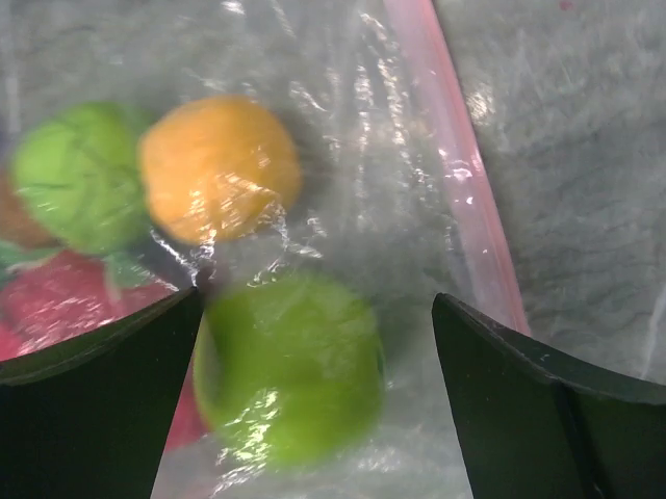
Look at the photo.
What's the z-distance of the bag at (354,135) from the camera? Around 0.181 m
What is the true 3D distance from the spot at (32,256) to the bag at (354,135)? Around 0.155 m
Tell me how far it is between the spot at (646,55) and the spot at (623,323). Around 0.099 m
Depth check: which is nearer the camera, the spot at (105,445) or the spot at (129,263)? The spot at (105,445)
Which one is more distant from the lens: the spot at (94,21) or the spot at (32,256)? The spot at (94,21)
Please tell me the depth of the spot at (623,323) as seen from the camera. Around 0.160 m
